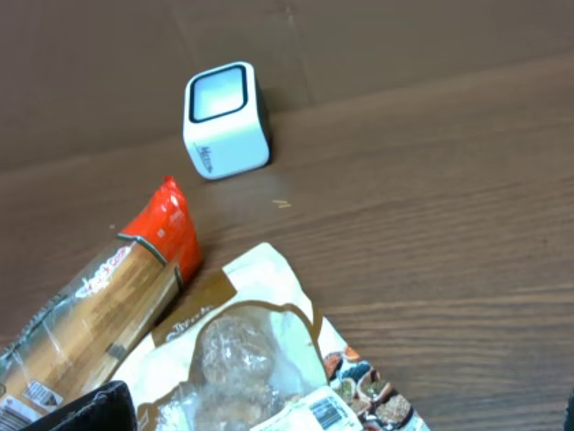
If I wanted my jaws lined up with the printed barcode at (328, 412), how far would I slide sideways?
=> left by 0.4 inches
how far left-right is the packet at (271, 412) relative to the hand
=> left by 1.6 inches
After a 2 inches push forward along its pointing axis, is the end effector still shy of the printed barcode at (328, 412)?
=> yes
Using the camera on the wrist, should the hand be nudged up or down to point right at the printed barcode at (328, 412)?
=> down
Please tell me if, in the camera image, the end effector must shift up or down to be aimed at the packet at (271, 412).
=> down
